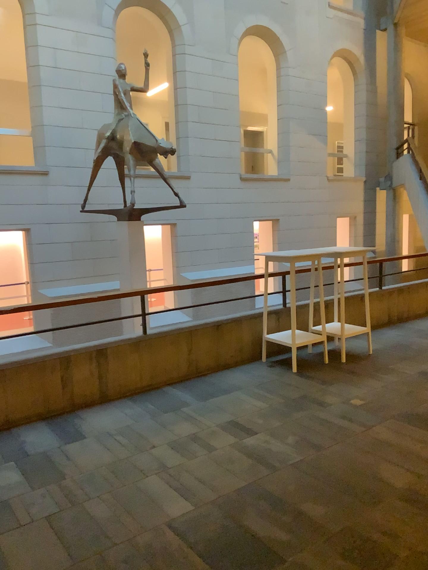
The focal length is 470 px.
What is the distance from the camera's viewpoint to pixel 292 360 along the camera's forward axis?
4691 millimetres

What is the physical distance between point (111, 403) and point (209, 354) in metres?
1.15

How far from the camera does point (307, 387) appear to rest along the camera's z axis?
4273 millimetres

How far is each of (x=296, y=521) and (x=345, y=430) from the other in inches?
44.6

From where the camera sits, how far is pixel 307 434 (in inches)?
132

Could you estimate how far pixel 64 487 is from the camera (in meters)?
2.78

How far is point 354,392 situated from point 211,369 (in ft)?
4.82

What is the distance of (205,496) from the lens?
265 cm

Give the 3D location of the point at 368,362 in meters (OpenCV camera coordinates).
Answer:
(1.58, 0.86, 4.83)

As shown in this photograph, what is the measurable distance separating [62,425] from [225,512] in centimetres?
169

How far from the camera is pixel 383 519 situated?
2387 mm

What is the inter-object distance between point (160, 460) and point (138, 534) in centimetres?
70

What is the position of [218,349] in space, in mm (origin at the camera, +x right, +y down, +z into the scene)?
(56, 737, 4918)

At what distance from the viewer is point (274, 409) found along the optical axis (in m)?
3.81

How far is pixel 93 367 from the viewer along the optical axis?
412 centimetres

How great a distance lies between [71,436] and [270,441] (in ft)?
4.70

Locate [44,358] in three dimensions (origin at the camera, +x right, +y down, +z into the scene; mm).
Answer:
(-1375, 652, 3865)

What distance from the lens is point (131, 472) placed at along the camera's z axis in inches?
115
